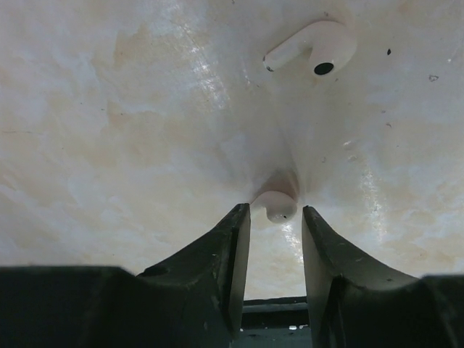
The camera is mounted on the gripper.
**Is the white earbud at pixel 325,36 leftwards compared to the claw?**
No

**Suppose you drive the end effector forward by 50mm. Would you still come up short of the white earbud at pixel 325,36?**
No

